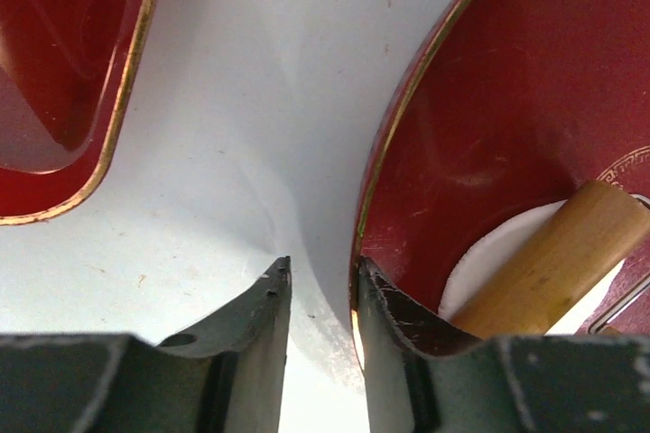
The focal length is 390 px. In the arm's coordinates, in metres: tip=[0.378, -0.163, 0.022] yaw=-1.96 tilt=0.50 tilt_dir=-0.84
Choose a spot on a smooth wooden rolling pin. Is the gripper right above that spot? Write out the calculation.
Smooth wooden rolling pin: at (602, 223)
Going straight down, the gripper lands at: (318, 253)
Error right in the picture ~ 0.105 m
Error up in the picture ~ 0.015 m
Picture right, in the arm's axes = (cos(yaw), sin(yaw)) = (cos(-1.96), sin(-1.96)) = (-0.379, -0.925)
Picture up, in the arm's axes = (-sin(yaw), cos(yaw)) = (0.925, -0.379)
Move = error right * picture right + error up * picture up = 0.105 * (-0.379, -0.925) + 0.015 * (0.925, -0.379) = (-0.026, -0.103) m
New position = tip + move = (0.378, -0.163) + (-0.026, -0.103) = (0.352, -0.266) m
Distance to move = sqrt((-0.026)**2 + (-0.103)**2) = 0.106 m
Lined up (within 0.02 m)? 0.106 >= 0.02, so no
